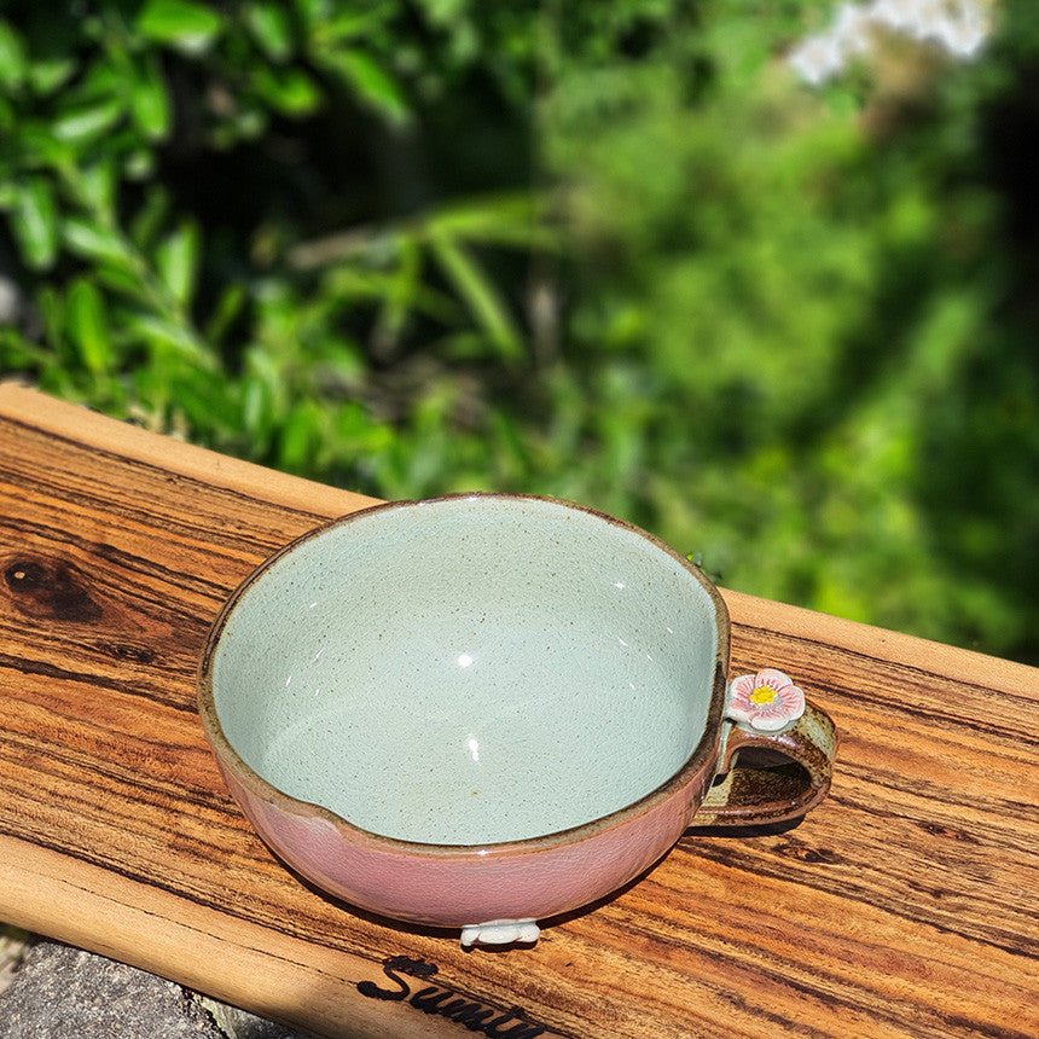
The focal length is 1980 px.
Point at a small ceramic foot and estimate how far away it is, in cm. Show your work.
Pixel: (500, 932)
Opposite edges: (462, 935), (540, 929)
Size in the image = √((540 − 462)² + (935 − 929)²) = 78 px
True size ≈ 1.9 cm
Distance = focal length × true size ÷ size in the image = 1980 × 1.9 ÷ 78 = 48.2 cm
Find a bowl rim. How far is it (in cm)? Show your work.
Pixel: (491, 846)
Opposite edges: (201, 708), (723, 697)
Size in the image = √((723 − 201)² + (708 − 697)²) = 522 px
True size ≈ 12.4 cm
Distance = focal length × true size ÷ size in the image = 1980 × 12.4 ÷ 522 = 47.0 cm
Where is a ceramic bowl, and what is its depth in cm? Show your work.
Pixel: (470, 707)
Opposite edges: (204, 717), (794, 721)
Size in the image = √((794 − 204)² + (721 − 717)²) = 590 px
True size ≈ 16.7 cm
Distance = focal length × true size ÷ size in the image = 1980 × 16.7 ÷ 590 = 56.0 cm
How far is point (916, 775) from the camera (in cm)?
55.5
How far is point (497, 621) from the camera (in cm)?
59.1
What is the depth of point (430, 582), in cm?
58.6
